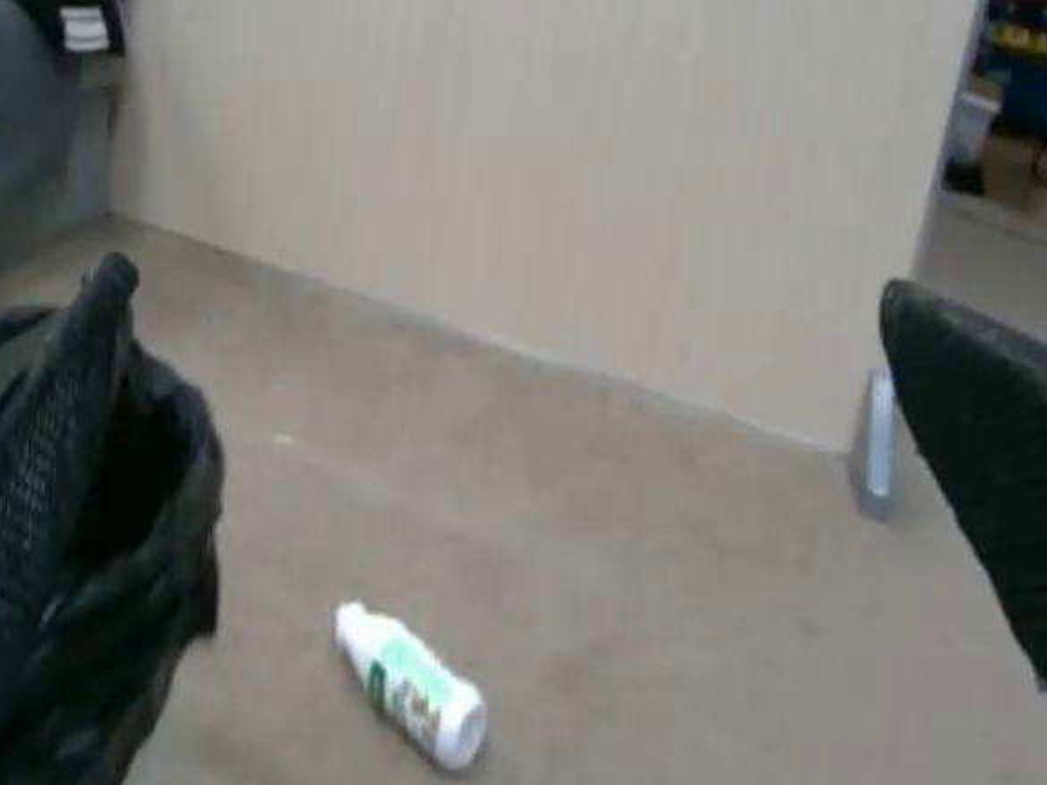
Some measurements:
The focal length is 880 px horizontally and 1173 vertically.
What is the longest measurement of the bottle in centimetres? Answer: 14.3 centimetres.
The bottle is how far from the camera in centimetres? Answer: 64.1 centimetres.
